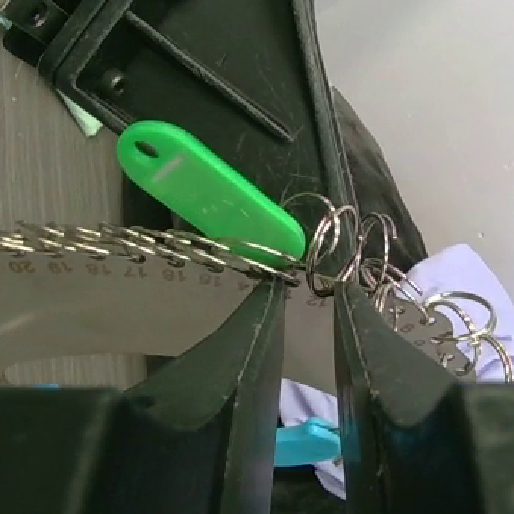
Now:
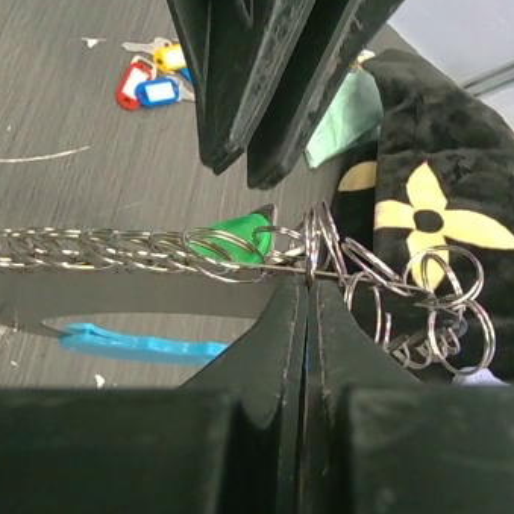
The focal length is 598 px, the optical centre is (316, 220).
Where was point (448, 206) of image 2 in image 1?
hidden
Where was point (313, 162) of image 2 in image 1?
[88, 130]
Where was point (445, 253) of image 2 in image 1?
hidden
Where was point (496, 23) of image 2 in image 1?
out of view
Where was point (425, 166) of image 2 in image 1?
hidden
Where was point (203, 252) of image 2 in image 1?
moved
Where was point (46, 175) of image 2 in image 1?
out of view
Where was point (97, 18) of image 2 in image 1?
out of view
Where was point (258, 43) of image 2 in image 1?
moved
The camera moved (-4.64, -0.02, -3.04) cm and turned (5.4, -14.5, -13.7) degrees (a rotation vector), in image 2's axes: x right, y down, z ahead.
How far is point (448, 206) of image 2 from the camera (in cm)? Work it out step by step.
Match in image 1: hidden, so can't triangulate
Depth by eye ≈ 56.3 cm
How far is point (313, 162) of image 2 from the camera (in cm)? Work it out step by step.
Match in image 1: (88, 130)
Lens distortion: small
With the camera's turn undone = (88, 130) rotated by (-5.4, 14.5, 13.7) degrees = (269, 160)
Parallax in x = 269 - 313 = -44 px
Pixels from centre = 269 - 316 = -47 px
Depth = (focal length · move right - pixels from centre · move ahead) / parallax = (598 · (-4.64) - (-47) · (-3.04)) / (-44) = (-2774.72 - 142.88) / (-44) = -2917.6 / (-44) = 66.3 cm
